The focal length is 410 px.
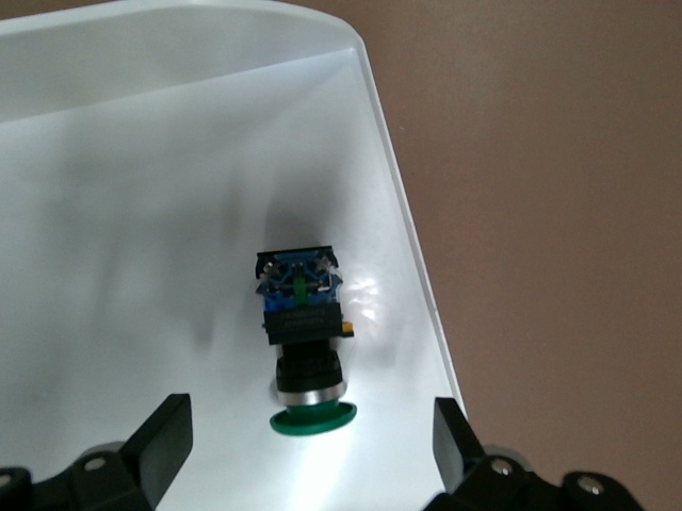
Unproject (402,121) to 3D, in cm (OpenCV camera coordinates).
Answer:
(3.9, -9.0, 27.3)

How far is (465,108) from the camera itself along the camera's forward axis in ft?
0.91

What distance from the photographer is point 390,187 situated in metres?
0.23

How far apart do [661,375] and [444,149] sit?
0.22 m

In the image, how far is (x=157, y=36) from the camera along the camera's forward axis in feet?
0.55

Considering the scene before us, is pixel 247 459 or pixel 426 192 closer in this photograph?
pixel 247 459

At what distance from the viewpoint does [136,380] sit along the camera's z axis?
210 millimetres

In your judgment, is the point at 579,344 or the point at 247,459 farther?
the point at 579,344

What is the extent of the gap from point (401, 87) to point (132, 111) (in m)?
0.16

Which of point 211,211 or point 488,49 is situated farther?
point 488,49

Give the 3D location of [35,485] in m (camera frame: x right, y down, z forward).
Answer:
(-0.079, 0.059, 0.105)

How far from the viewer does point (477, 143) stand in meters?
0.28

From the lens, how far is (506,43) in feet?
0.92

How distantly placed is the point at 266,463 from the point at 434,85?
253 mm

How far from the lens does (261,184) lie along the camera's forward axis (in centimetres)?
21.9

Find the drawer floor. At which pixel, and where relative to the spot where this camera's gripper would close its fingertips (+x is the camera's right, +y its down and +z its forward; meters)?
(128, 212), offset (-0.101, -0.083, 0.048)

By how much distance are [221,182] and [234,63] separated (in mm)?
61

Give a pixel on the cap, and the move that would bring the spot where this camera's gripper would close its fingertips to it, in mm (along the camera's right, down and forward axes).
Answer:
[313, 418], offset (-3, 13, 21)

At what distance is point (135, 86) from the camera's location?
0.670 feet

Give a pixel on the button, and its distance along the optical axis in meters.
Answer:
(303, 330), 0.186 meters
